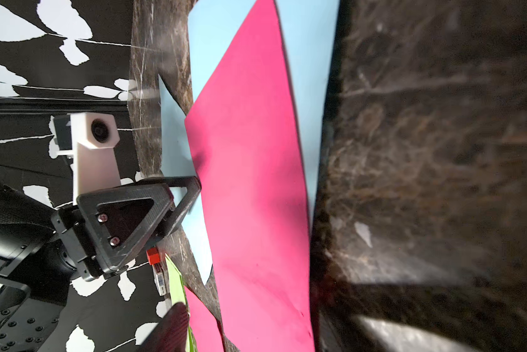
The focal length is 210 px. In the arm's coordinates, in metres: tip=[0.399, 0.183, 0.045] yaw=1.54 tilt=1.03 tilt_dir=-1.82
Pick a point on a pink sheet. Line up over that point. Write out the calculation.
Pink sheet: pixel (241, 125)
Going straight down, the gripper lands at: (295, 285)
Error right in the image ≈ -0.049 m
Error up in the image ≈ 0.074 m
Image right, in the arm's axes = (cos(yaw), sin(yaw)) = (cos(1.54), sin(1.54)) = (0.031, 1.000)
Image up, in the arm's axes = (-sin(yaw), cos(yaw)) = (-1.000, 0.031)
Move = error right * image right + error up * image up = -0.049 * (0.031, 1.000) + 0.074 * (-1.000, 0.031) = (-0.076, -0.047) m
New position = tip + move = (0.399, 0.183) + (-0.076, -0.047) = (0.323, 0.136) m
Distance to move = sqrt((-0.076)^2 + (-0.047)^2) = 0.089 m
Lined up to begin with (within 0.02 m)? 0.089 >= 0.02, so no
